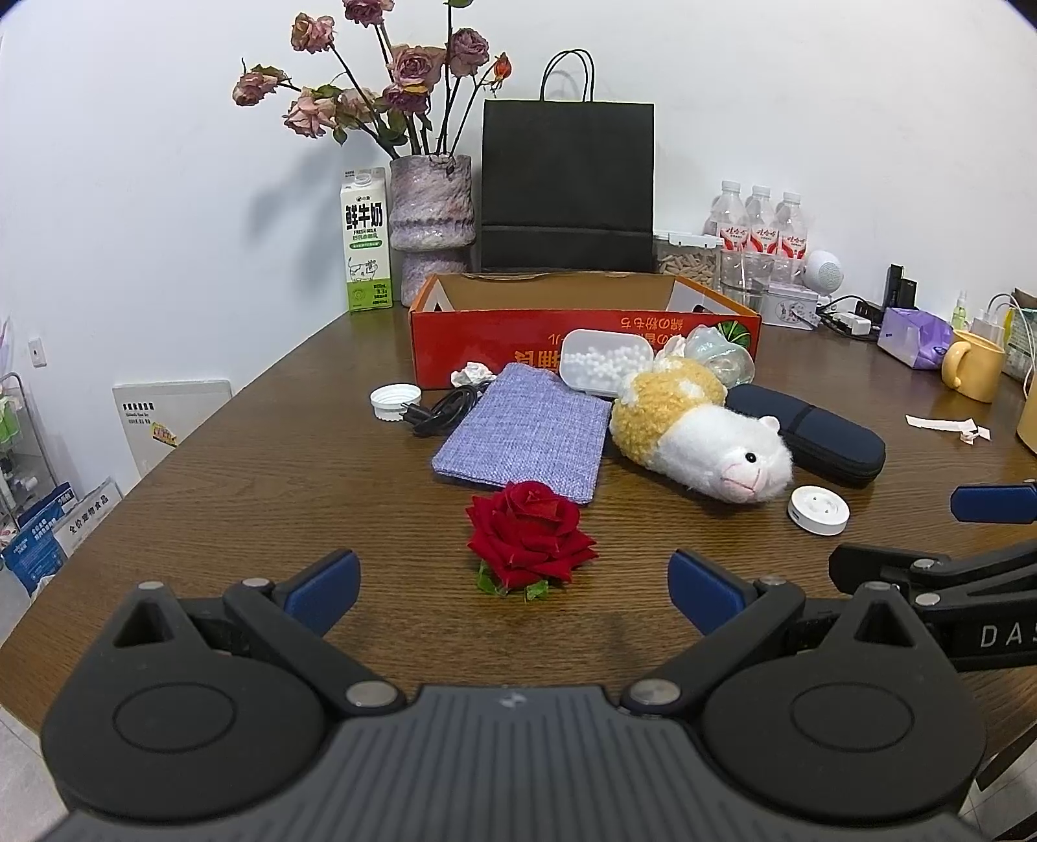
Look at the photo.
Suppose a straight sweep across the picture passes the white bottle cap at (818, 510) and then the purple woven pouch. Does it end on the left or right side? left
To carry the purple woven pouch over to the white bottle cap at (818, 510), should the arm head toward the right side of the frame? yes
